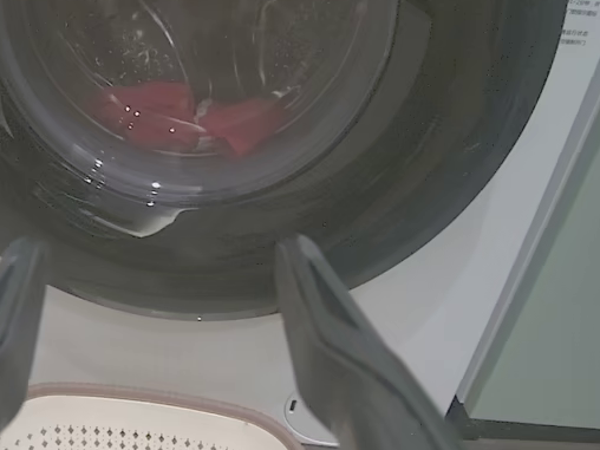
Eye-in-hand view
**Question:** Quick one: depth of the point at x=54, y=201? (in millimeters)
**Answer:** 477 millimeters from the camera.

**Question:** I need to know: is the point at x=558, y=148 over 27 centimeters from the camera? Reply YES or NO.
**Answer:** YES

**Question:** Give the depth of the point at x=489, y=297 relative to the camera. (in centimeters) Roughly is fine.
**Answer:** Somewhere near 60 centimeters.

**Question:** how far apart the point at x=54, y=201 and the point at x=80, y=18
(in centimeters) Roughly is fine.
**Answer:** Best guess: 16 centimeters.

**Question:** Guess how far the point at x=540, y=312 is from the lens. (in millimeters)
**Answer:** It's about 634 millimeters away.

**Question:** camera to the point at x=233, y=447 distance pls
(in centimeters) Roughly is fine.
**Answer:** Estimated at 58 centimeters.

